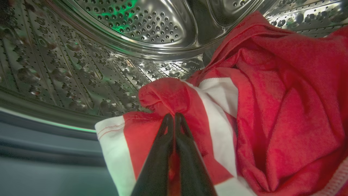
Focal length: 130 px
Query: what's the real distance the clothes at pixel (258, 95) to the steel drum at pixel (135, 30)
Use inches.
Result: 14.2 inches.
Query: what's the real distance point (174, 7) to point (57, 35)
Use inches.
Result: 10.4 inches.
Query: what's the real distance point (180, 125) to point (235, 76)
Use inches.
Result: 2.8 inches.
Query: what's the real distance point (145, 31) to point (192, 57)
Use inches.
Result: 5.9 inches.
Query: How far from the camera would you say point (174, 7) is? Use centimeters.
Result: 31.1 centimeters.
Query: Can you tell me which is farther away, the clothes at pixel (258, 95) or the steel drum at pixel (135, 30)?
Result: The steel drum.
